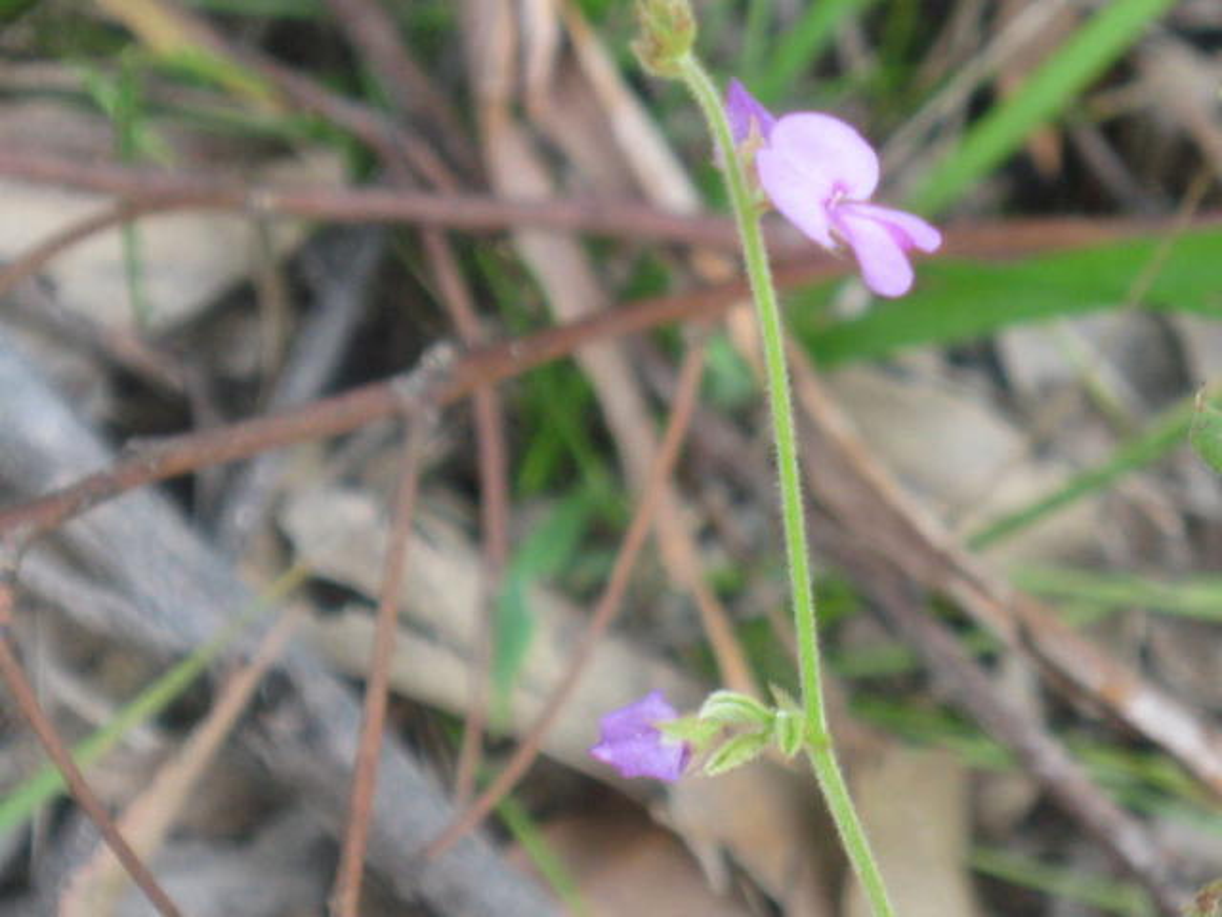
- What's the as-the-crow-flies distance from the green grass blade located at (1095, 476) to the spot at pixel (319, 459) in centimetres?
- Roughly 7.1 cm
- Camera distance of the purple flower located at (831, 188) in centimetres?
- Roughly 14.7 cm
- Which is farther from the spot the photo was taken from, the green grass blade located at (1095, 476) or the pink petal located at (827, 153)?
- The green grass blade
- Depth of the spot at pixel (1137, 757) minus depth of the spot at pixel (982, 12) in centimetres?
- Roughly -4.9 cm
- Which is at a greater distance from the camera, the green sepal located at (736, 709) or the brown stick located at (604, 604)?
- The brown stick
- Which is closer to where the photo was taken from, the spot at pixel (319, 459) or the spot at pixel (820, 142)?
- The spot at pixel (820, 142)
